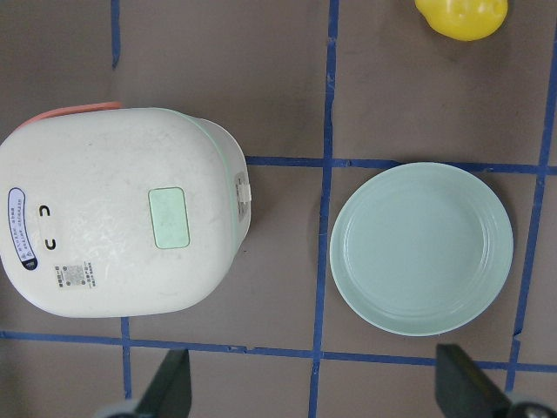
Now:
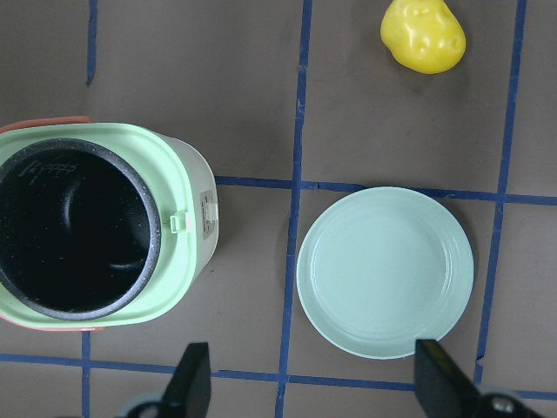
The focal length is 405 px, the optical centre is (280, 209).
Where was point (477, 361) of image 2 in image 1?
[514, 337]
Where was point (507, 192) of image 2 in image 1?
[549, 164]
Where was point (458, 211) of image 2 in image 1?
[496, 185]
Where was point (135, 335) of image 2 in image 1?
[172, 315]
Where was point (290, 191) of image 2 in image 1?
[321, 169]
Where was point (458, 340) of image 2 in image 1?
[494, 318]
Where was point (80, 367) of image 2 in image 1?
[120, 346]
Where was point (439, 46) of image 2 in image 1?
[479, 11]
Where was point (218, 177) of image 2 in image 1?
[248, 157]
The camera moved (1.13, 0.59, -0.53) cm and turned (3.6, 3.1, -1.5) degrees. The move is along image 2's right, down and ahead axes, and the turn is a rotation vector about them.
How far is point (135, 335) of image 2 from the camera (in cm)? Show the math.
Match in image 1: (172, 315)
Lens distortion: small
Without the rotation = (172, 315) rotated by (-3.6, -3.1, 1.5) degrees = (143, 341)
Disparity in x = 143 − 135 = 8 px, too small to triangulate
Depth ≈ 50.2 cm
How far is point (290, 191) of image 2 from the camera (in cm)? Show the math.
Match in image 1: (321, 169)
Lens distortion: small
Without the rotation = (321, 169) rotated by (-3.6, -3.1, 1.5) degrees = (300, 195)
Disparity in x = 300 − 290 = 10 px
Pixels from centre = 300 − 280 = 20 px
Depth = (focal length × move right − pixels from centre × move ahead) / disparity = (405 × 1.13 − 20 × (-0.53)) / 10 = (457.65 − (-10.6)) / 10 = 468.25 / 10 = 46.8 cm
